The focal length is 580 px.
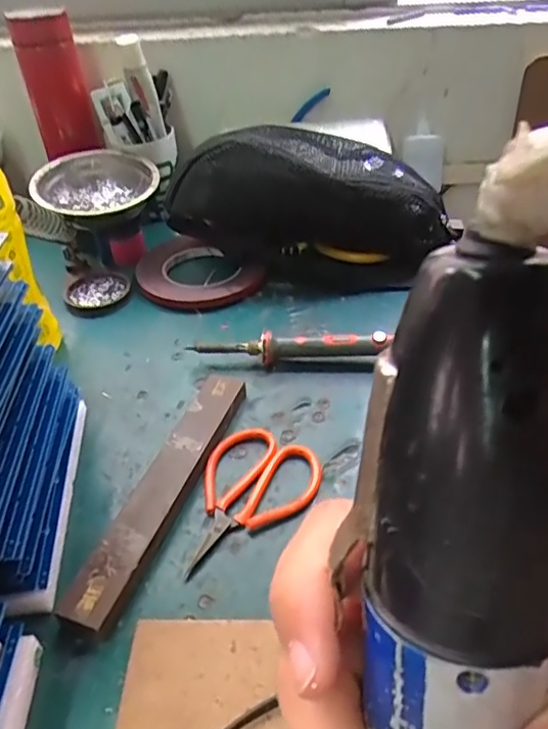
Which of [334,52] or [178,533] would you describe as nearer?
[178,533]

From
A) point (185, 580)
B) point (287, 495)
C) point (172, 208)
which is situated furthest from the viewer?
point (172, 208)

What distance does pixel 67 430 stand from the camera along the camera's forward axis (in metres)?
0.420

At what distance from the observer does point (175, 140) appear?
65.9 cm

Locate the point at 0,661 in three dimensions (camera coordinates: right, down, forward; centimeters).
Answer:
(-14.2, 15.4, 29.9)

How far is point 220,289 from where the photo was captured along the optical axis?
0.550 meters

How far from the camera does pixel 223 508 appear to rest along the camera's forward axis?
37.9 cm

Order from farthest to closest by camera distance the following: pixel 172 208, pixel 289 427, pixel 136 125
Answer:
pixel 136 125 > pixel 172 208 > pixel 289 427

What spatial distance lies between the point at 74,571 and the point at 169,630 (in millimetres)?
72

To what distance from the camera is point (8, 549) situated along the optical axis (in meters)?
0.310

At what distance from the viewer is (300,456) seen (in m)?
0.412

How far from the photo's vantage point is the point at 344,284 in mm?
561

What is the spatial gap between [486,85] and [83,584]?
22.92 inches

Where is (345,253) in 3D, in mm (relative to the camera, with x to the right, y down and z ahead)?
(71, -111, 579)

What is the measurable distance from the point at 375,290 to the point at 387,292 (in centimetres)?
1.3

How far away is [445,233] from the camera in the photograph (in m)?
0.551

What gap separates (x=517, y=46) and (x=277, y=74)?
269 millimetres

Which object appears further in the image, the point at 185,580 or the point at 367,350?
the point at 367,350

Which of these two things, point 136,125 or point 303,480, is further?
point 136,125

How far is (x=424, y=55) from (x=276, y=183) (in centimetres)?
20.4

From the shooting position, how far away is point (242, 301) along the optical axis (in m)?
0.557

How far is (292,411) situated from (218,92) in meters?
0.434

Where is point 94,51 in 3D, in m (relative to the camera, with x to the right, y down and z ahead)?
(-0.198, -0.346, 0.637)
